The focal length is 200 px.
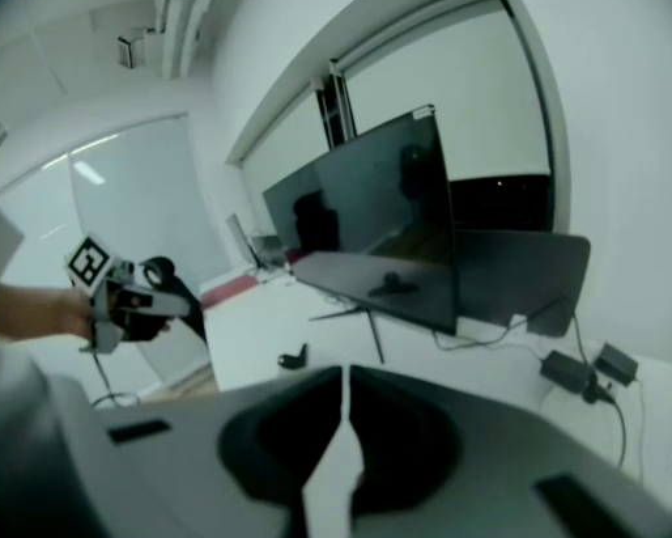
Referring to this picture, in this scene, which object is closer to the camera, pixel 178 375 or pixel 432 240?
pixel 432 240

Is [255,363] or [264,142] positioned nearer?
[255,363]

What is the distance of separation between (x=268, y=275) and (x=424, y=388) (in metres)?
1.352

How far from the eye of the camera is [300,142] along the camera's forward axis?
100.7 cm

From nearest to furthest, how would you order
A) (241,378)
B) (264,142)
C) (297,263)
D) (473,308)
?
(473,308) → (241,378) → (297,263) → (264,142)

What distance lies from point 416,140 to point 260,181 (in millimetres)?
1644

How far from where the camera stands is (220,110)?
1.413 metres

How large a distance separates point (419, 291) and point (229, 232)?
1.970 meters

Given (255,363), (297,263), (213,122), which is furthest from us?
(213,122)

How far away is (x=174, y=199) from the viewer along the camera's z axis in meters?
1.485

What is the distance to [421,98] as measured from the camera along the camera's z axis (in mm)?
522

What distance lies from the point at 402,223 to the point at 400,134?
131 mm

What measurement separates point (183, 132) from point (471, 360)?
254.5 centimetres

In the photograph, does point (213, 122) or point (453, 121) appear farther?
point (213, 122)

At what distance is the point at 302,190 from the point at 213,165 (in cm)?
180.8

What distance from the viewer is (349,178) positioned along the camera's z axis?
334 millimetres

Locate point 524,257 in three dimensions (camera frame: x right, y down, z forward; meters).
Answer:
(0.375, -0.025, 0.297)

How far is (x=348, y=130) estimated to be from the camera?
2.576 feet

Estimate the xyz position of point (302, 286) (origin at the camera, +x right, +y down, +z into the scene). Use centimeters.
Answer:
(-16.8, 8.6, 98.3)

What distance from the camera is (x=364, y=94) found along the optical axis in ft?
2.175

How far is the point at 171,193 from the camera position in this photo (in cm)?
145.9

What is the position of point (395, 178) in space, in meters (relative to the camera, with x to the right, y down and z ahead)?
(0.087, -0.133, 0.268)

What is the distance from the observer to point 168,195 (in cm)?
144.1
